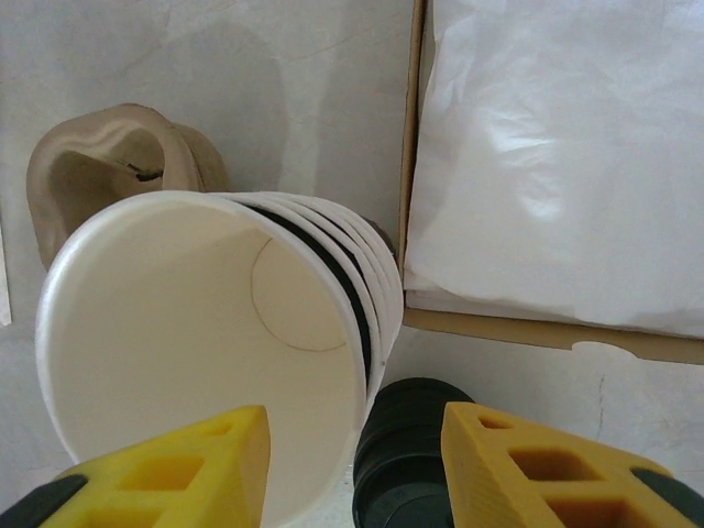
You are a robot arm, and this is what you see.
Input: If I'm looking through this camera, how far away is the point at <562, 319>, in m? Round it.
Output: 0.23 meters
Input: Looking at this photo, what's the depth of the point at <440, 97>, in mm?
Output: 228 millimeters
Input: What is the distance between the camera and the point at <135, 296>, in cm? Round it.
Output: 13 centimeters
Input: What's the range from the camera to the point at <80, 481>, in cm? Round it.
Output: 6 centimeters
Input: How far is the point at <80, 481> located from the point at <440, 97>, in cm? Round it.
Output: 22 centimeters
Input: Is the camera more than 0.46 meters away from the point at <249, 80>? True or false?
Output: False
